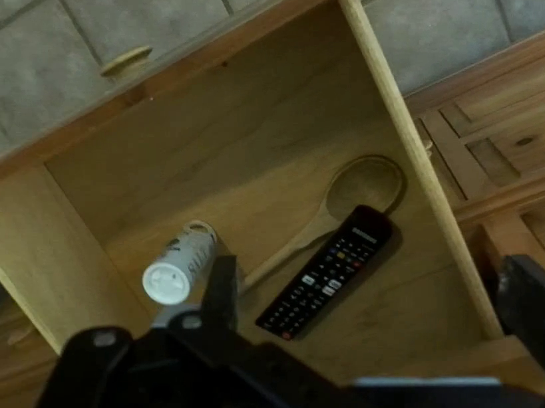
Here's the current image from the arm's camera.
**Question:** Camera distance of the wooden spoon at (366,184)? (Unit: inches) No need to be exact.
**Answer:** Around 17 in.

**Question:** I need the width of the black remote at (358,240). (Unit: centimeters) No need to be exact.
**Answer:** Around 4 cm.

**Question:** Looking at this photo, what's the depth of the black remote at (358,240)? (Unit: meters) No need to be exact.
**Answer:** Around 0.45 m.

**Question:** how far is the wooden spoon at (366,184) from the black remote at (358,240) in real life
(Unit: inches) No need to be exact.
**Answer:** Around 2 in.

